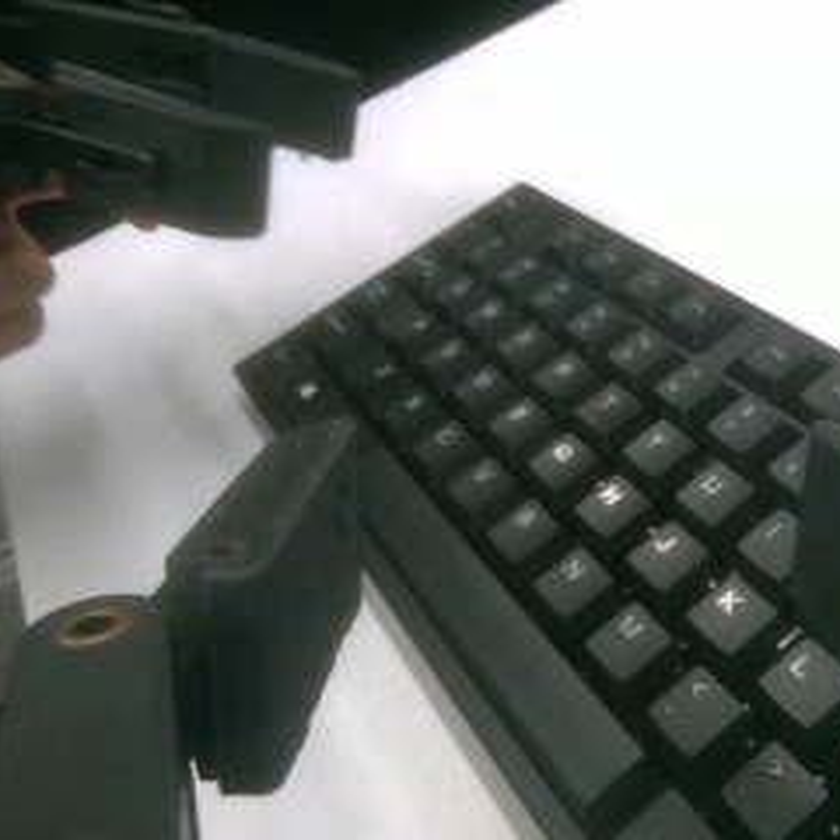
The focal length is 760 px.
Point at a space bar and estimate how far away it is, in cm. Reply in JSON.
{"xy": [579, 747], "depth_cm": 14.4}
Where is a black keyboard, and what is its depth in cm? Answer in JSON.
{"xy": [596, 404], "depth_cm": 19.8}
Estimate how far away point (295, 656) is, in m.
0.073
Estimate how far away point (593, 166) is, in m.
0.321
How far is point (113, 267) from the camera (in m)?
0.357
